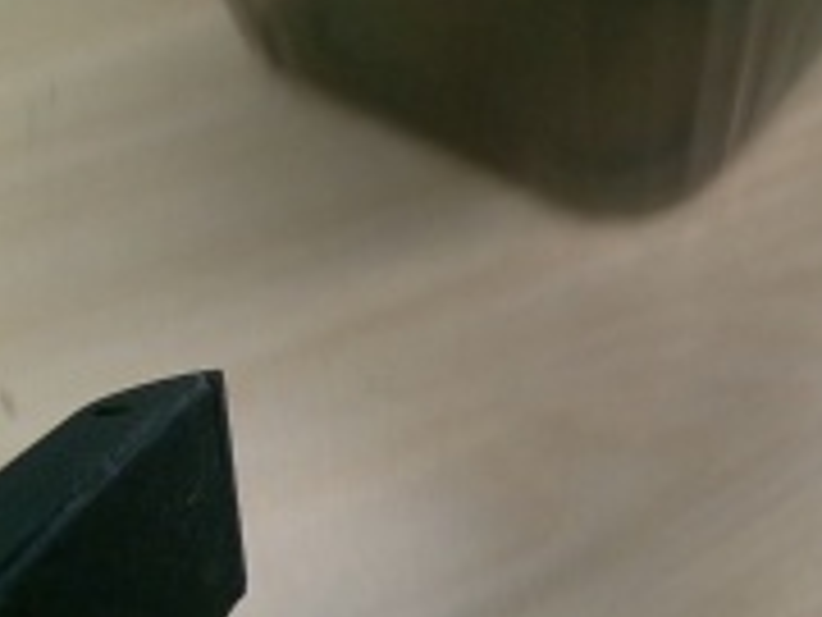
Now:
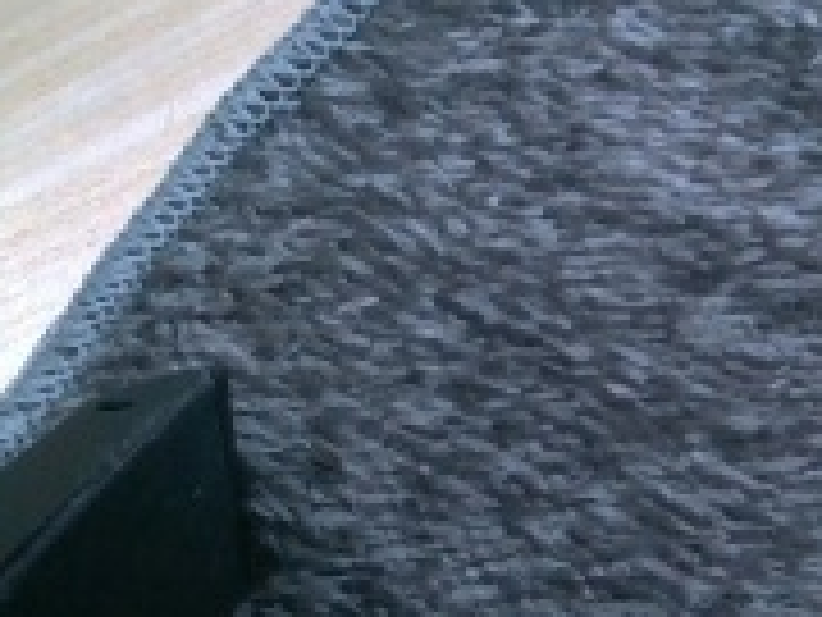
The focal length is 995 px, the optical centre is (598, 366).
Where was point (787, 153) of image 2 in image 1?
out of view
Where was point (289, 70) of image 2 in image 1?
out of view
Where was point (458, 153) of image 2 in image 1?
out of view
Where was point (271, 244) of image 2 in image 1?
out of view
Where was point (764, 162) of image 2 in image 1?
out of view
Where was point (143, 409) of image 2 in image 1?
on the gripper
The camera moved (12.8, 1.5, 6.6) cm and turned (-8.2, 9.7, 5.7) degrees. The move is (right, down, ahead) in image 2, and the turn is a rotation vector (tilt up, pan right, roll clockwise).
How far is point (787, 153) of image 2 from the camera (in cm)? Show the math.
Same point in image 1: out of view, so can't triangulate
Depth by eye ≈ 11.3 cm
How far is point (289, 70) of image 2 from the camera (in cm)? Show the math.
Same point in image 1: out of view, so can't triangulate
Depth by eye ≈ 11.4 cm
